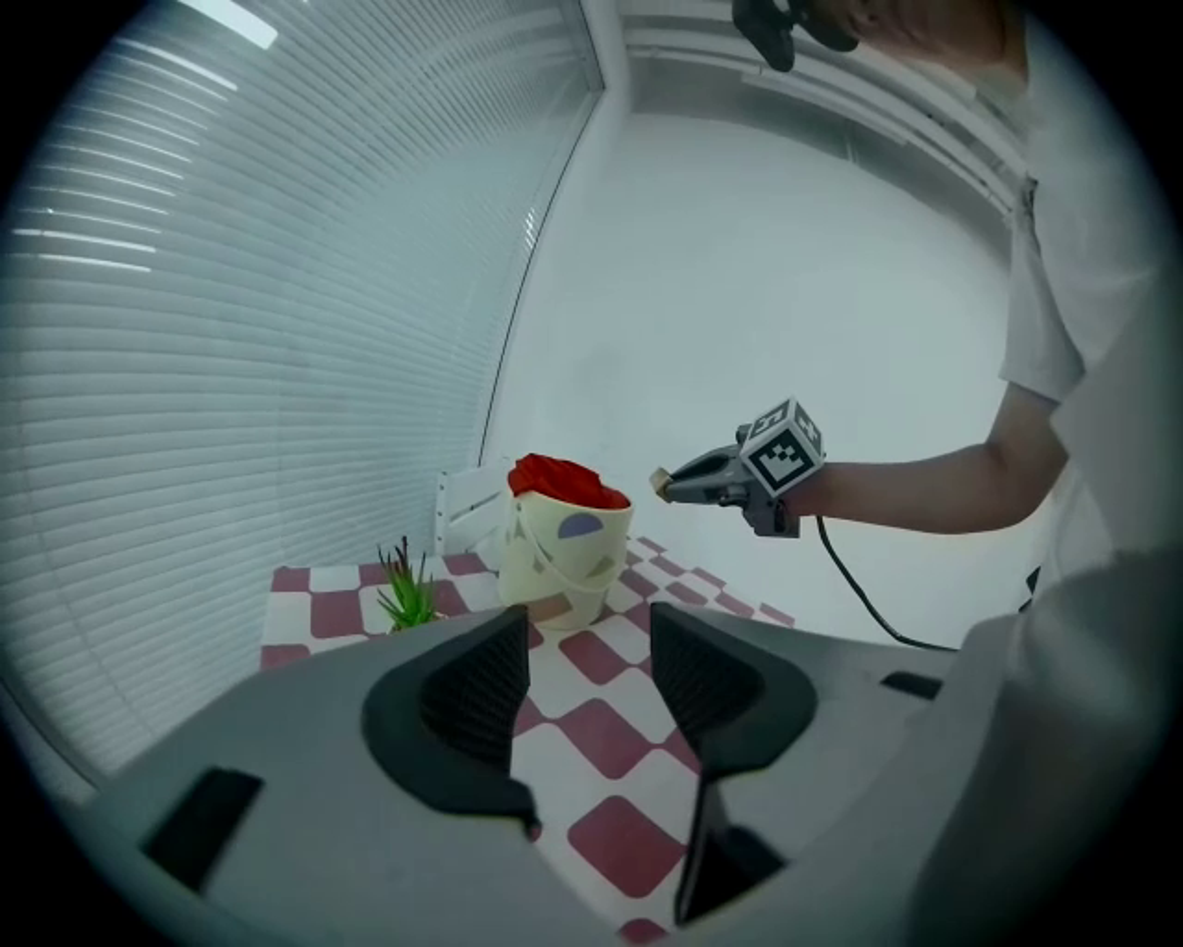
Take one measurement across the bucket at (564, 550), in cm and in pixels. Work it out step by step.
True span: about 15.9 cm
Edges: (504, 555), (619, 573)
Span in the image = sqrt((619 - 504)^2 + (573 - 555)^2) = 116 px
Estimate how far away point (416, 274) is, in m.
0.411
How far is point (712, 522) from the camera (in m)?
0.831
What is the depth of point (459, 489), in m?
0.637
